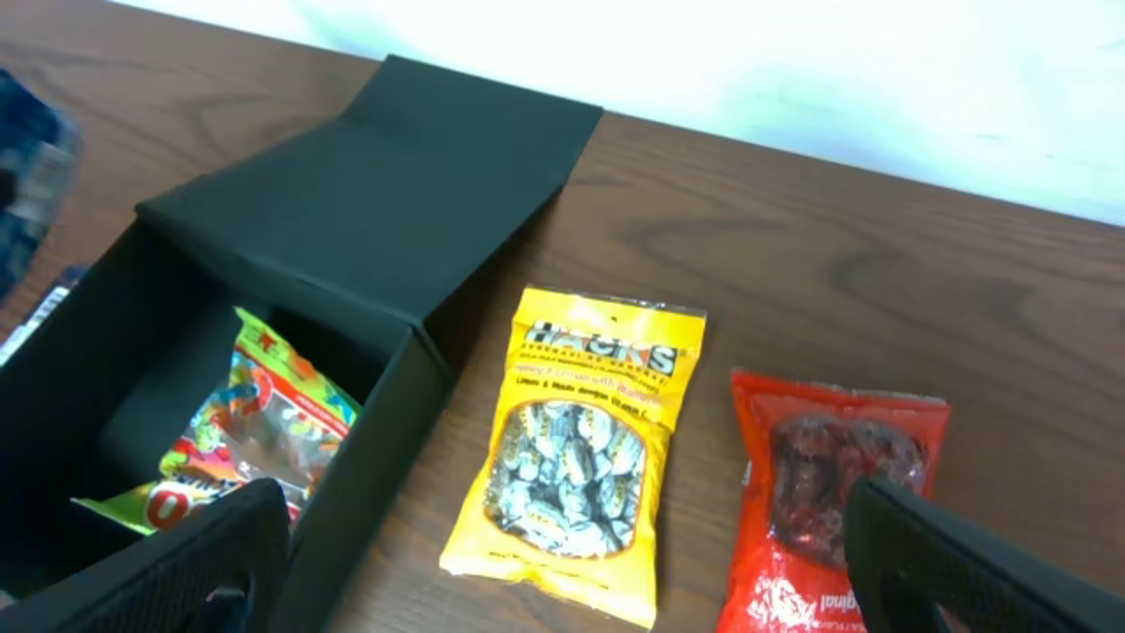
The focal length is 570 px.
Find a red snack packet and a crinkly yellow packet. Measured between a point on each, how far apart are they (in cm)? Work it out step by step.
Red snack packet: pixel (827, 433), depth ~ 28.9 cm
Crinkly yellow packet: pixel (556, 521), depth ~ 28.9 cm
Difference across the image ~ 14.5 cm
Depth difference = 28.9 - 28.9 = 0.0 cm
Total distance = sqrt(difference across the image**2 + depth difference**2) = sqrt(14.5**2 + 0.0**2) = 14.5 cm
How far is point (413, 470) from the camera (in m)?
0.332
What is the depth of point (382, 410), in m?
0.280
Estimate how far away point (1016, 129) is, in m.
0.376
